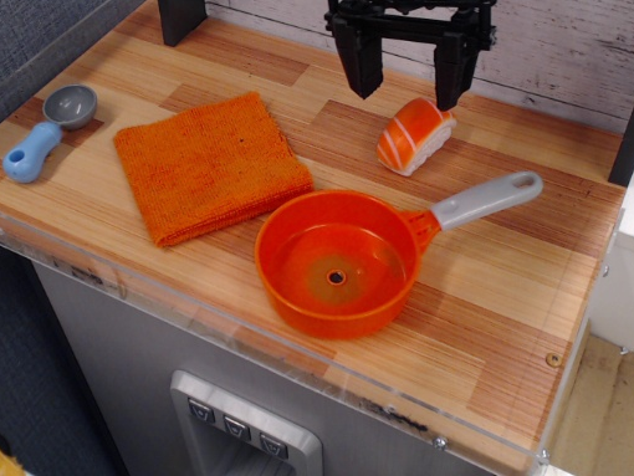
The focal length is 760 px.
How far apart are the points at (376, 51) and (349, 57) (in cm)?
2.3
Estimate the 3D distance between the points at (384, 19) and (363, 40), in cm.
1.9
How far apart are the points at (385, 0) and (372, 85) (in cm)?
6.8
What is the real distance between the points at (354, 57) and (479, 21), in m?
0.08
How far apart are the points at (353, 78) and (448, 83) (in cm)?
6.1
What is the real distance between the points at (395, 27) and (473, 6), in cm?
5.0
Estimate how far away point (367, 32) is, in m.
0.43
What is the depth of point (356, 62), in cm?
43.7
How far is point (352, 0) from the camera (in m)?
0.43
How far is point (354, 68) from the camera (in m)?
0.44
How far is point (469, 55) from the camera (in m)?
0.41
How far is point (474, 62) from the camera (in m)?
0.42
